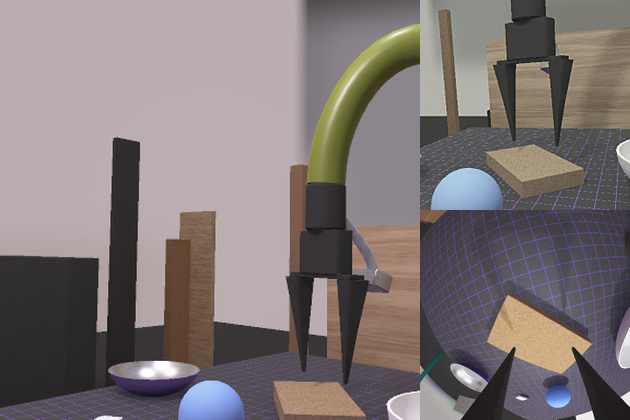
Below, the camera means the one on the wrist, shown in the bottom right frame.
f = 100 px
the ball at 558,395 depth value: 17 cm
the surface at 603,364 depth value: 19 cm
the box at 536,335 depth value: 15 cm
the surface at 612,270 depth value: 11 cm
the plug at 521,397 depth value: 25 cm
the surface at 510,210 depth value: 10 cm
